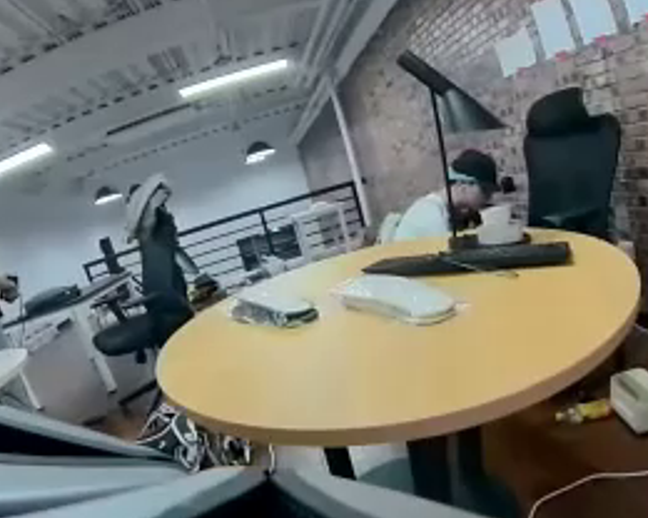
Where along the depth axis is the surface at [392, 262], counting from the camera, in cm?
around 92.1 cm
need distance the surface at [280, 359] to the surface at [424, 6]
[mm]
around 3190 mm
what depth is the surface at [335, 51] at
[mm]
around 4897 mm
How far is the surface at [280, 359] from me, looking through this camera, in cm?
around 59.2 cm
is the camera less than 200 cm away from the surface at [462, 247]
yes
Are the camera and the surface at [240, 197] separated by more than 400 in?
no
